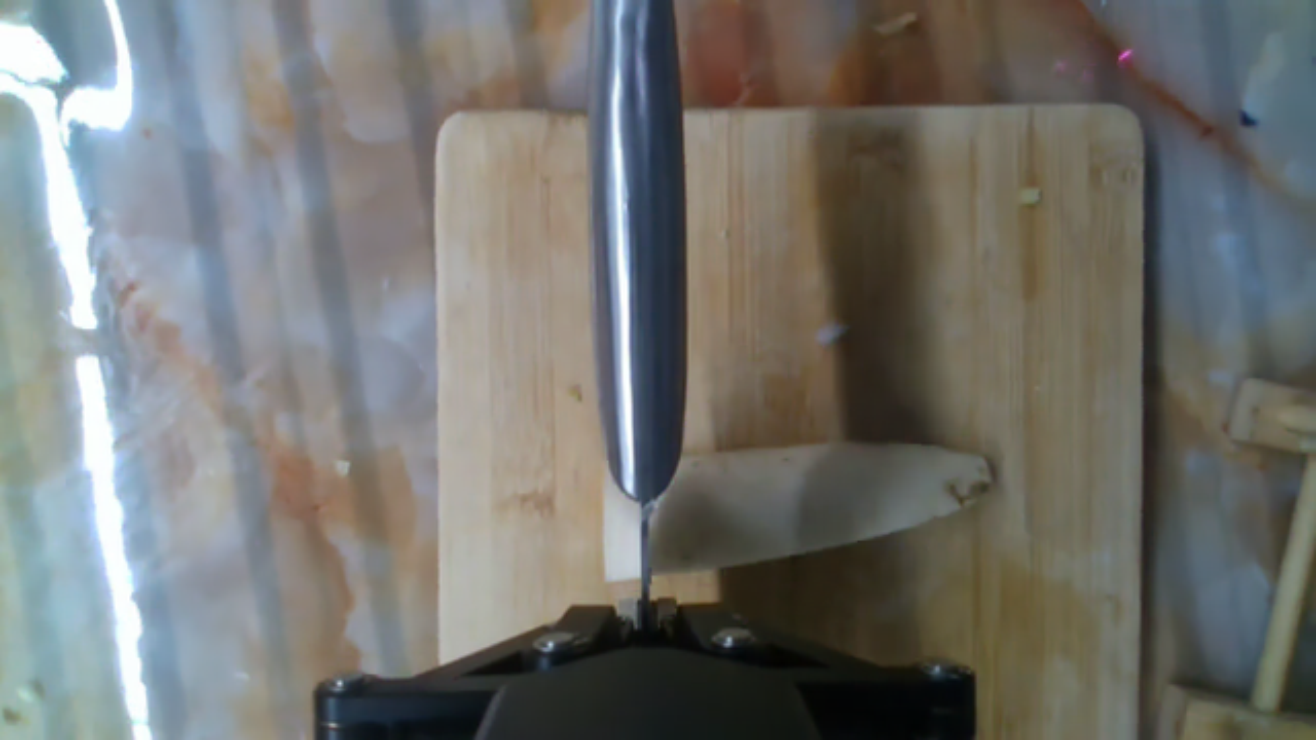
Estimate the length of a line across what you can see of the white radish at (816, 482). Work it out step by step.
Actual span ~ 3.4 cm
Opposite edges: (812, 445), (825, 549)
Apparent span = sqrt((825 - 812)**2 + (549 - 445)**2) = 105 px
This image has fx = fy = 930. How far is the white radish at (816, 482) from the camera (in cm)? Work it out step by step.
Depth = focal length * actual span / apparent span = 930 * 3.4 / 105 = 30.1 cm
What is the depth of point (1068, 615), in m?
0.311
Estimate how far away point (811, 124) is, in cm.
31.1
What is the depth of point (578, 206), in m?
0.308
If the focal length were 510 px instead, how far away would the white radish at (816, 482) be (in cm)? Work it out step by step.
Depth = focal length * actual span / apparent span = 510 * 3.4 / 105 = 16.5 cm
